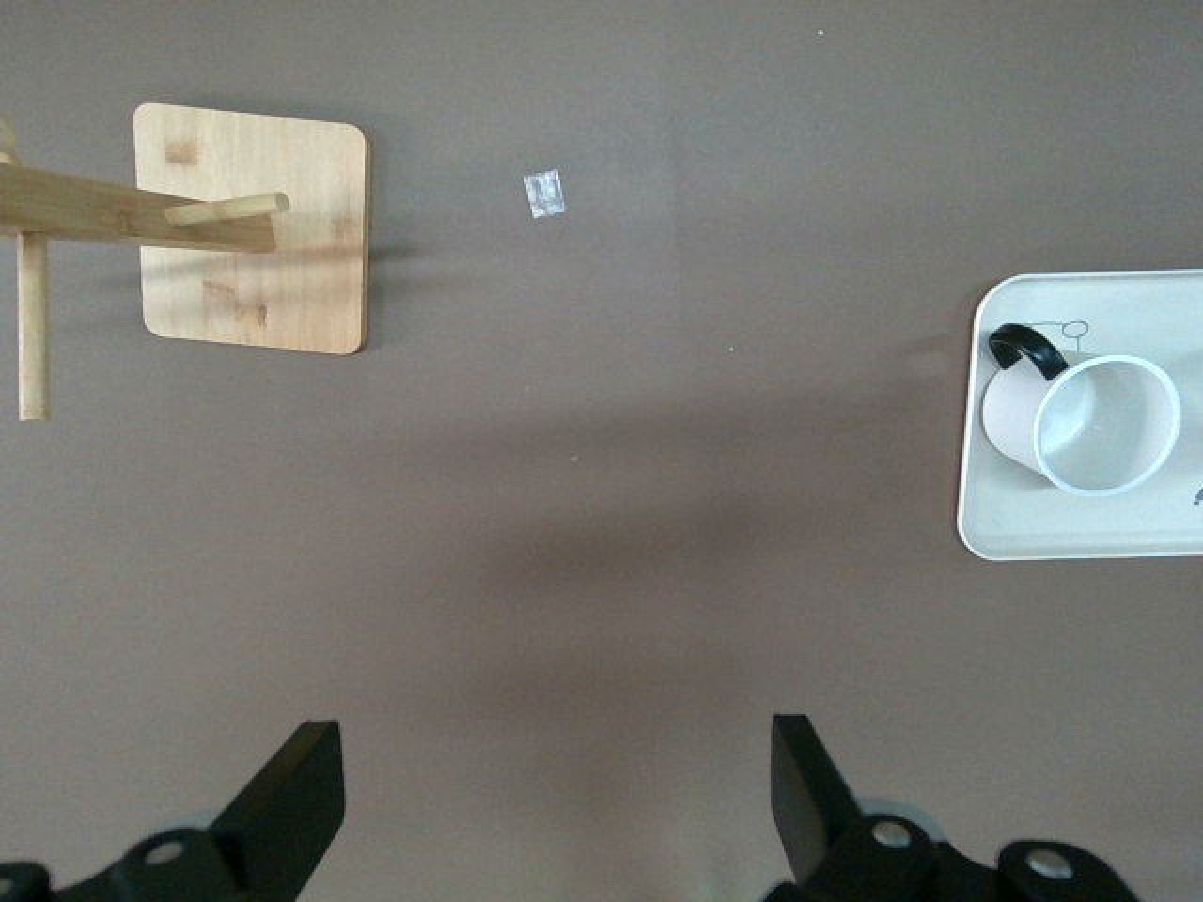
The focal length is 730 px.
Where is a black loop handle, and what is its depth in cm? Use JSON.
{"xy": [1012, 342], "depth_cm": 48.5}
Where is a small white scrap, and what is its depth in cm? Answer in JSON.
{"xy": [546, 192], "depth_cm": 51.7}
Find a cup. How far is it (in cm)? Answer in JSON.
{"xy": [1093, 423], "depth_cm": 54.5}
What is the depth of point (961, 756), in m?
0.620
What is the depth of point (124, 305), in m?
0.537
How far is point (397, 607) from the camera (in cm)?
59.2
